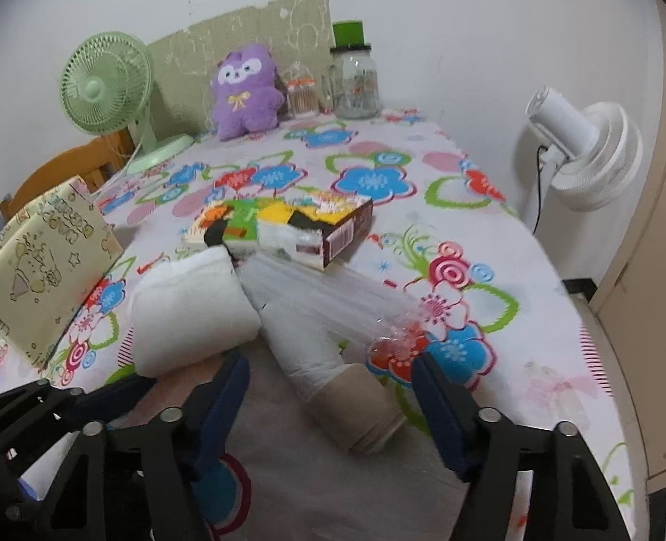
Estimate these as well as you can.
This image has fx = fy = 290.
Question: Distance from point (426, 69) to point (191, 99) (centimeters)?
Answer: 54.4 centimeters

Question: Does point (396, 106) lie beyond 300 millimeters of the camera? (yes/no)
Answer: yes

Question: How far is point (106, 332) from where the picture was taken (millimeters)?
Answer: 169 millimeters

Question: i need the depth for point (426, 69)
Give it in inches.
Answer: 19.8 inches

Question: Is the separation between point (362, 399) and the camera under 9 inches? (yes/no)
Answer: yes

